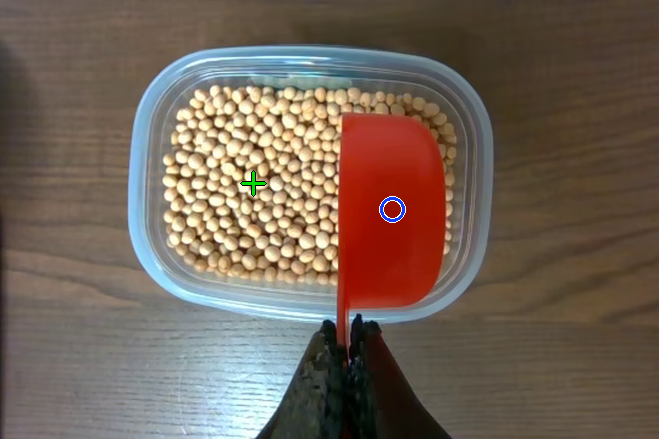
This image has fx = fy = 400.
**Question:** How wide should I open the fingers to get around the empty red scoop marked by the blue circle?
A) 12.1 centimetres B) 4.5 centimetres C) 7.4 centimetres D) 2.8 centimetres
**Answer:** D) 2.8 centimetres

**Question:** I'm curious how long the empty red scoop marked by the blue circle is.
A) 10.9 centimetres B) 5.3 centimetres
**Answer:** B) 5.3 centimetres

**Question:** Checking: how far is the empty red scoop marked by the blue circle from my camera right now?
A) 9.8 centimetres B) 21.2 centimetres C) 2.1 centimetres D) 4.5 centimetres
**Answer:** A) 9.8 centimetres

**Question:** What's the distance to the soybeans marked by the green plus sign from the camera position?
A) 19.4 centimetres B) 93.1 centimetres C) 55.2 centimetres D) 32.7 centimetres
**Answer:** A) 19.4 centimetres

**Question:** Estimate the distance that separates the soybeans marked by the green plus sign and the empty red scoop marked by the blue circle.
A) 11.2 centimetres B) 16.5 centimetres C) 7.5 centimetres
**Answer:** A) 11.2 centimetres

